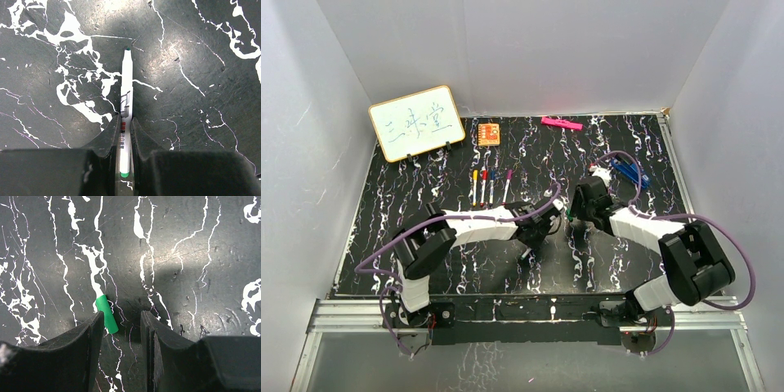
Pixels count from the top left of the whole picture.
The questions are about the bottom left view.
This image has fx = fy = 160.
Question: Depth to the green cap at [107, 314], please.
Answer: Around 16.8 cm.

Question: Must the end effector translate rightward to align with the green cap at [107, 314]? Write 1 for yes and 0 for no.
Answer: 0

